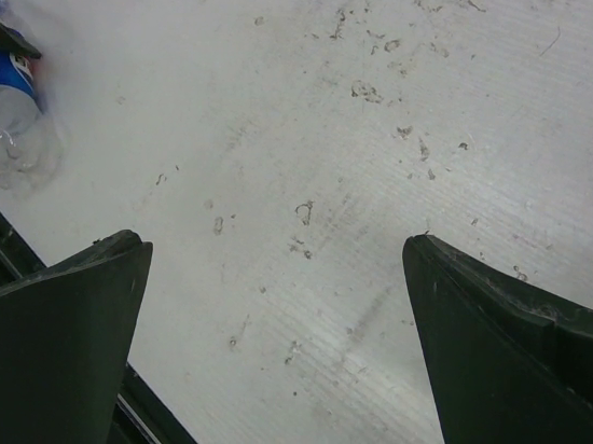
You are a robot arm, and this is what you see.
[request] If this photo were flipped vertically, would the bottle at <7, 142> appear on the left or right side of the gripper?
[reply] left
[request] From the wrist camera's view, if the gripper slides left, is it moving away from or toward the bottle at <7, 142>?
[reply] toward
